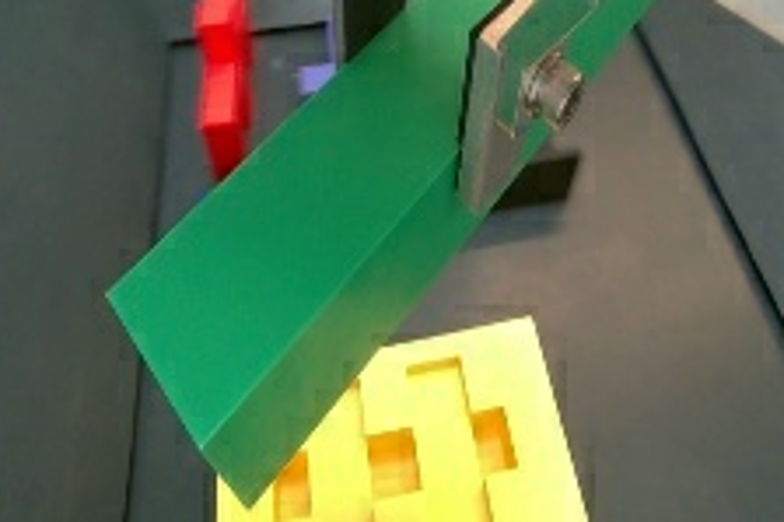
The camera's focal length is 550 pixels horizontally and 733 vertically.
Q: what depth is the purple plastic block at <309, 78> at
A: 56 cm
